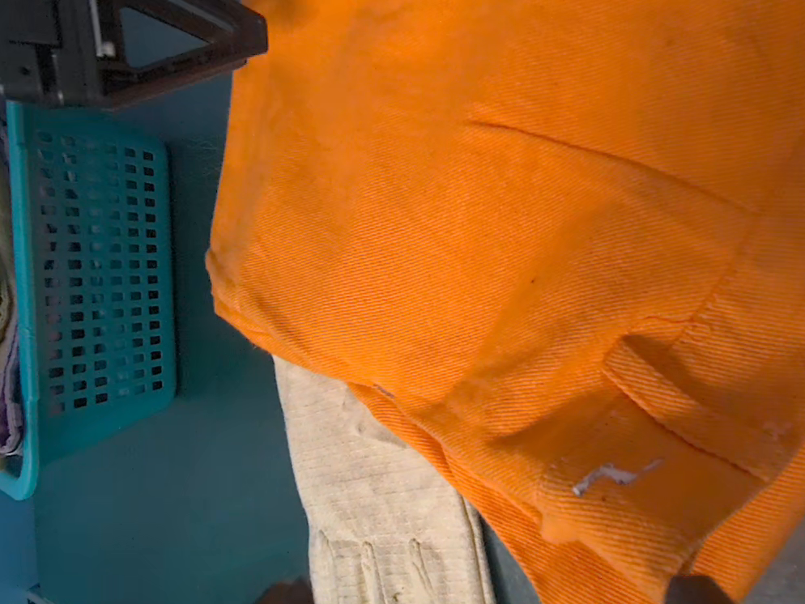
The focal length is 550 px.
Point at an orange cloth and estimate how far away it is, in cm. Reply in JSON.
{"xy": [585, 90], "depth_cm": 19.1}
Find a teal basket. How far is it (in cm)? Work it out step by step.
Location: (89, 171)
Endpoints: (18, 301), (172, 312)
Size in pixels = √((172 − 18)² + (312 − 301)²) = 154 px
Physical size ≈ 10.0 cm
Depth = focal length × physical size / size in pixels = 550 × 10.0 / 154 = 35.7 cm
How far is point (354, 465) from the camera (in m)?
0.30
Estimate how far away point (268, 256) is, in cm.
28.3
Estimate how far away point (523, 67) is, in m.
0.20
